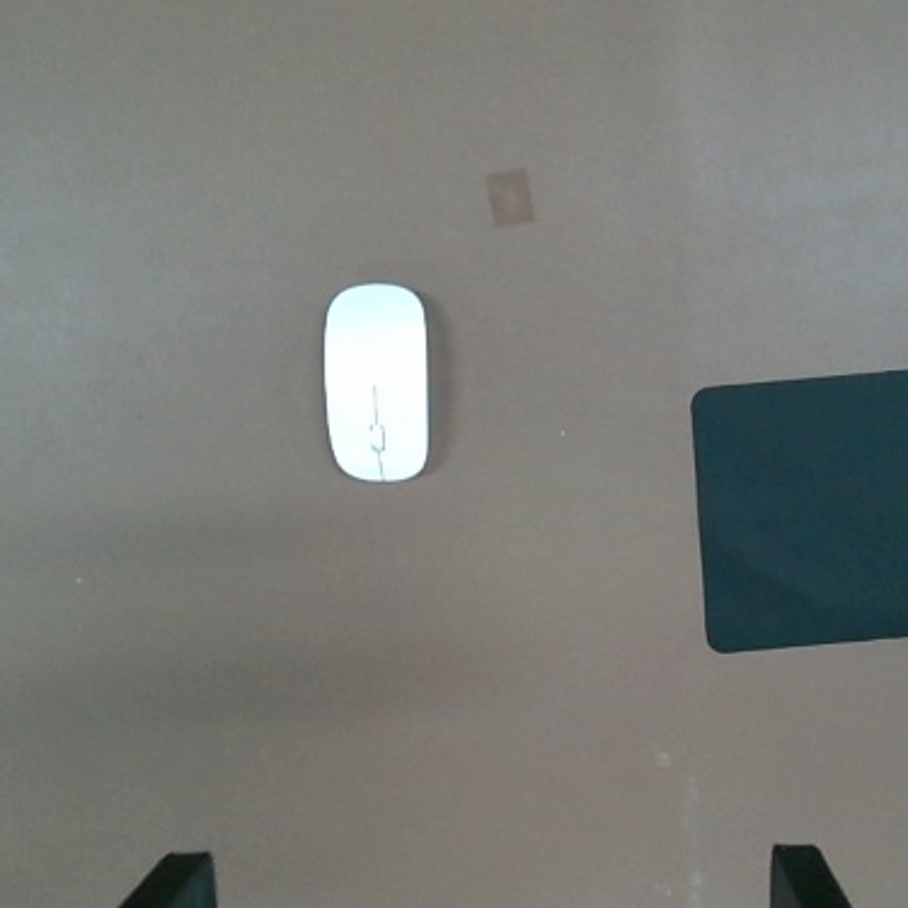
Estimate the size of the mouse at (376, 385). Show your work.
True span ~ 11.1 cm
Edge pixels: (376, 284), (376, 480)
Span in the image = 480 - 284 = 196 px
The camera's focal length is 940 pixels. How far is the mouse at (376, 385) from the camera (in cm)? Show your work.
Depth = focal length * true span / span in the image = 940 * 11.1 / 196 = 53.2 cm
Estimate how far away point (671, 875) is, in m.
0.60
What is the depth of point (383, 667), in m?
0.58
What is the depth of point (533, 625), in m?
0.57
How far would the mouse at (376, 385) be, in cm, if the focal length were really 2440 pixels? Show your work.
Depth = focal length * true span / span in the image = 2440 * 11.1 / 196 = 138.2 cm
